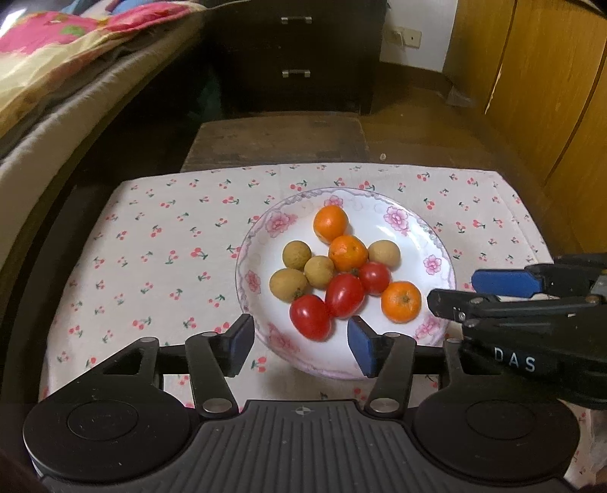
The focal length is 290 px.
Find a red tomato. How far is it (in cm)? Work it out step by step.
Position in the image: (308, 314)
Edges: (300, 296), (322, 340)
Span in pixels = √((322 - 300)² + (340 - 296)²) = 49 px
True span ≈ 3.8 cm
Distance from the camera = focal length × true span / span in pixels = 290 × 3.8 / 49 = 22.5 cm
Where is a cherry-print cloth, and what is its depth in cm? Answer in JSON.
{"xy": [154, 267], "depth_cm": 26.0}
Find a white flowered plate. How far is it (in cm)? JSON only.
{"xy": [376, 218], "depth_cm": 27.9}
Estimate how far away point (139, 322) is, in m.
0.224
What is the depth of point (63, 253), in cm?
23.9
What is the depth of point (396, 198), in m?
0.320
